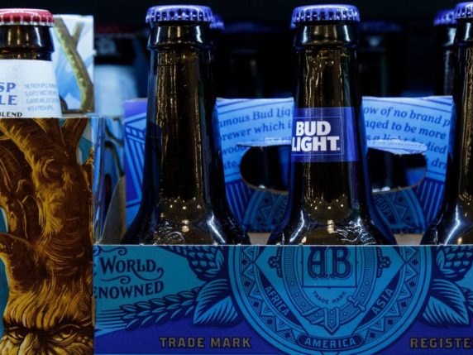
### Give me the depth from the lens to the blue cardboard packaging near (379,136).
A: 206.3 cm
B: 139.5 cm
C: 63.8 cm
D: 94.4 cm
C

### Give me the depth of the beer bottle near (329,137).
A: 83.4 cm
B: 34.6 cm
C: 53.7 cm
C

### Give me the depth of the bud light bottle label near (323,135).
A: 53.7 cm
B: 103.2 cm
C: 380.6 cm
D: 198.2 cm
A

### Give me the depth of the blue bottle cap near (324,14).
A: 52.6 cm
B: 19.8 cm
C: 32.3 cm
A

